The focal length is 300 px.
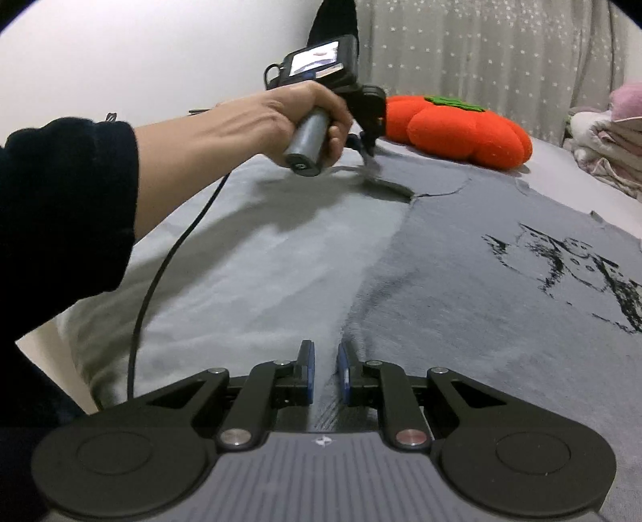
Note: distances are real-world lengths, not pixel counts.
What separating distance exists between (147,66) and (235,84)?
2.247 feet

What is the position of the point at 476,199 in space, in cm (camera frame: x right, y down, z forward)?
(20.7, -10.1, 35.1)

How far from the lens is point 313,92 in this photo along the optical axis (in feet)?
0.856

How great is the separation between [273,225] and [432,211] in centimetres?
17.5

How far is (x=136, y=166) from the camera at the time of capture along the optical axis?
0.507ft

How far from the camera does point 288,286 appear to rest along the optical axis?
21.4 centimetres

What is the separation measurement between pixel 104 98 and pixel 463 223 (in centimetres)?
166.4

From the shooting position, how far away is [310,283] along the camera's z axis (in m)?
0.218

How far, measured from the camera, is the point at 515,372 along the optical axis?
0.487ft

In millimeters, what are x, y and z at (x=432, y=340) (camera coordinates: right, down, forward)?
(69, 40, 173)

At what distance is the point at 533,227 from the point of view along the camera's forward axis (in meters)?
0.302

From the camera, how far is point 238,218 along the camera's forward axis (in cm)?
29.4

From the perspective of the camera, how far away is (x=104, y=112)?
3.405 ft

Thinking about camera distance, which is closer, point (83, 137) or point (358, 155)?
point (83, 137)

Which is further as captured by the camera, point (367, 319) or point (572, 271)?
point (572, 271)

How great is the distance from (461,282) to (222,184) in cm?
30.7

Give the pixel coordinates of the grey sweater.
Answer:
(502,289)

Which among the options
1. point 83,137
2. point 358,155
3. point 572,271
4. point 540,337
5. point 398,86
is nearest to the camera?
point 83,137
